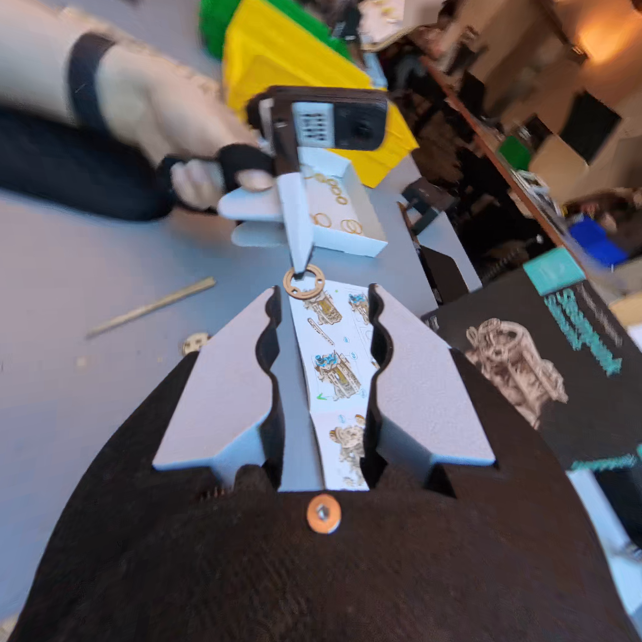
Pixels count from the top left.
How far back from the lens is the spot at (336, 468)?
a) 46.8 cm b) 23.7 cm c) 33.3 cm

b

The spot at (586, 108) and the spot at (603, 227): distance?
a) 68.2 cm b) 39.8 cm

a

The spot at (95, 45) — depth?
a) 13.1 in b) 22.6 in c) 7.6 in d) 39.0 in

c

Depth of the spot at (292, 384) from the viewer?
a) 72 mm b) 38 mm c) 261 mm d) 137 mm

c

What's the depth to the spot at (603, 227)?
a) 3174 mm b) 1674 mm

b

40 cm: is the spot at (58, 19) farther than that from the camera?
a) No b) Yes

a

